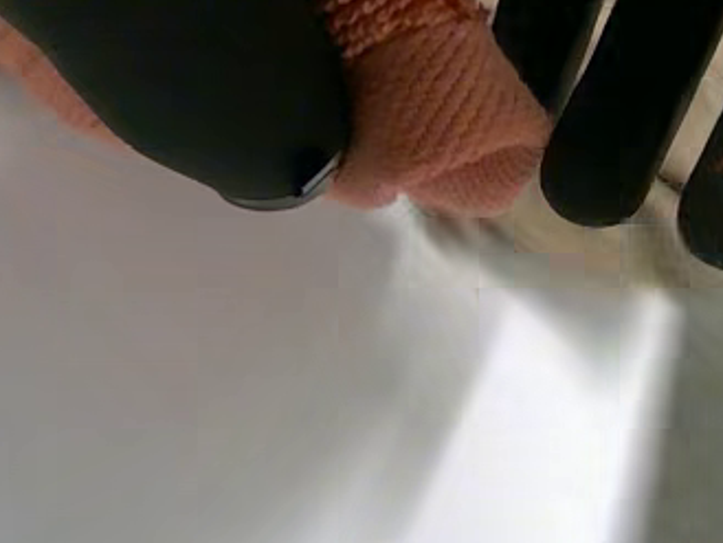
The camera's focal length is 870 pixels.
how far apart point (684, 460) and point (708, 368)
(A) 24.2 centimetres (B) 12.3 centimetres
(B)

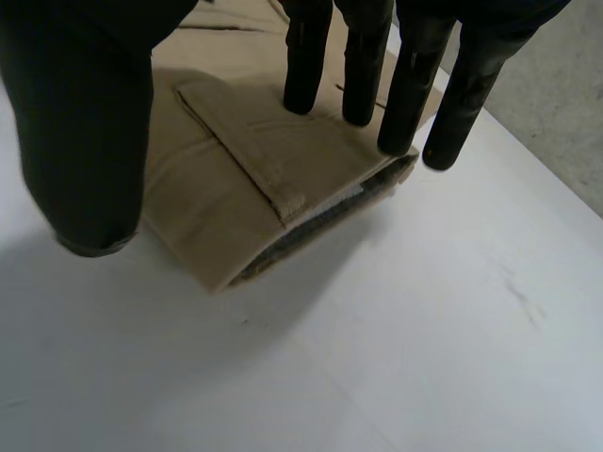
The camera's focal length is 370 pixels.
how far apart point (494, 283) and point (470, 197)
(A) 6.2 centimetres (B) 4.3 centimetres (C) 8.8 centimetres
(C)

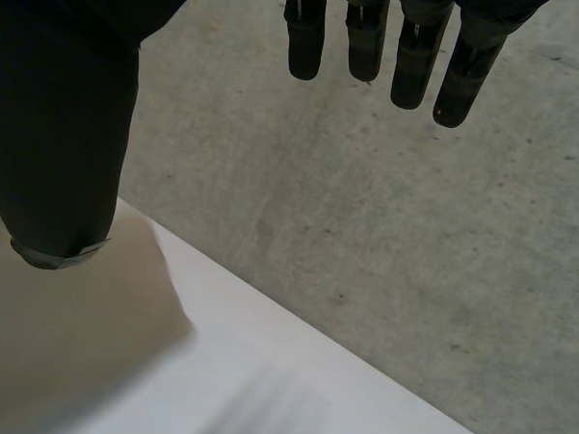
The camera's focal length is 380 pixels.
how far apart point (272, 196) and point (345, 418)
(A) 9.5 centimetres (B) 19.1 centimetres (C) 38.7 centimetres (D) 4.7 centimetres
(C)

